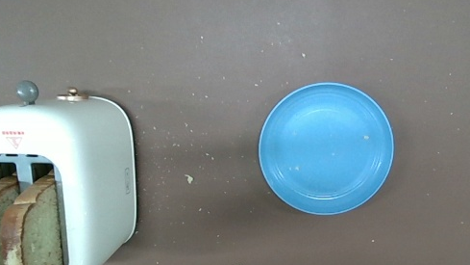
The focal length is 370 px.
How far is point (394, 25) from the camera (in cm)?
53.7
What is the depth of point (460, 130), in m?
0.570
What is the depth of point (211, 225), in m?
0.595
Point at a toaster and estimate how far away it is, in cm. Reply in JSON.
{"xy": [73, 136], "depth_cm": 41.1}
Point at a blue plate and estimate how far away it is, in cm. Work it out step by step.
Location: (326, 144)
Endpoints: (259, 148), (393, 148)
Apparent size = 393 - 259 = 134 px
True size ≈ 19.8 cm
Distance = focal length · true size / apparent size = 370 · 19.8 / 134 = 54.7 cm
